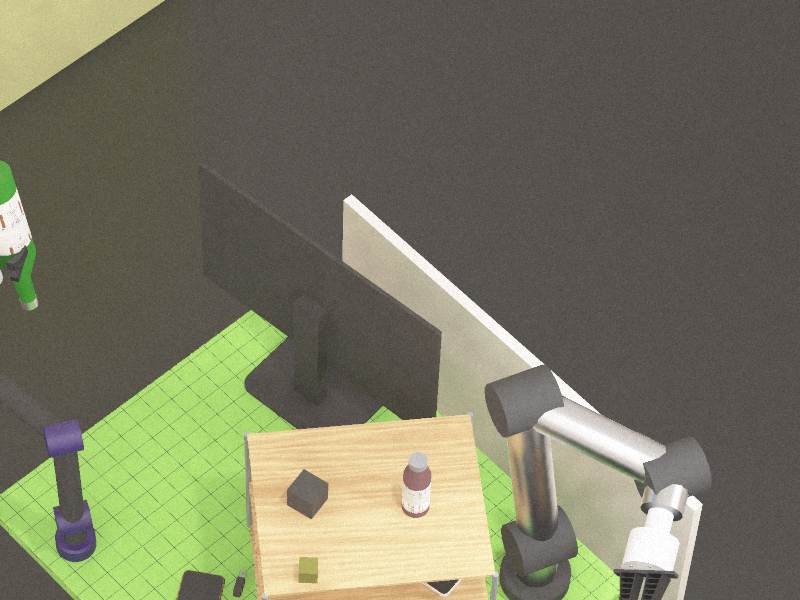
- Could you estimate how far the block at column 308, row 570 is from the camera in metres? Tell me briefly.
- Close to 4.98 m.
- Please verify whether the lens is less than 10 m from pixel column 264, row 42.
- yes
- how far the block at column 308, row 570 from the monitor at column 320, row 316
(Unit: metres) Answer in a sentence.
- That's roughly 0.52 m.
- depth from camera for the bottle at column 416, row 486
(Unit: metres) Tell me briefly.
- Approximately 5.00 m.
